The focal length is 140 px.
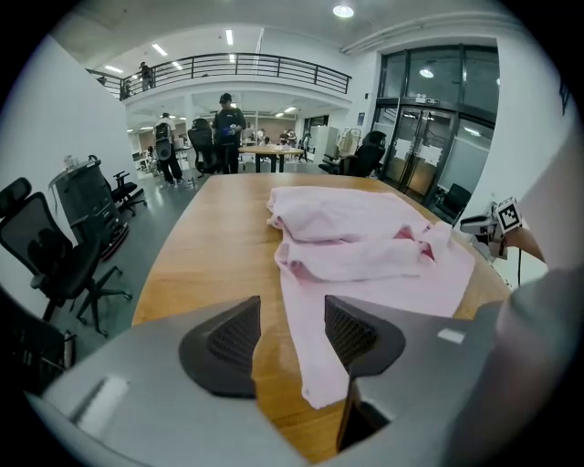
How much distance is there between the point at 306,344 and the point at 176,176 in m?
3.744

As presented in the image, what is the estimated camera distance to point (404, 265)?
0.214 metres

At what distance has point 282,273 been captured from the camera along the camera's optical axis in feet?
0.621

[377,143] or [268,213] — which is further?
[377,143]

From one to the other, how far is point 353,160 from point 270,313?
5.408 ft

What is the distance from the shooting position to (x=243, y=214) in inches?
12.67

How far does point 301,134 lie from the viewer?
559.1cm

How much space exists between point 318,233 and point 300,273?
0.096 metres

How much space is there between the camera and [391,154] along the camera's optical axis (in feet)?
10.570

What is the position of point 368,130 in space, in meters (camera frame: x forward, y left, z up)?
(3.596, -2.581, 3.316)

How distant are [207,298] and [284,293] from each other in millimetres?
103

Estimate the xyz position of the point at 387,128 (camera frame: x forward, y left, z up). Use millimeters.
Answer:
(3097, -2973, 3152)

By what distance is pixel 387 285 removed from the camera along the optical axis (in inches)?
7.21

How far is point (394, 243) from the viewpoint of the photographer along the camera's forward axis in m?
0.227

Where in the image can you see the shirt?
(365,246)

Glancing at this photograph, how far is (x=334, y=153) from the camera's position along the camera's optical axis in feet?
16.444

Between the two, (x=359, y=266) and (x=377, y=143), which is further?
(x=377, y=143)

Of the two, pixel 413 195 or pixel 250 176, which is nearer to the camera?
pixel 250 176
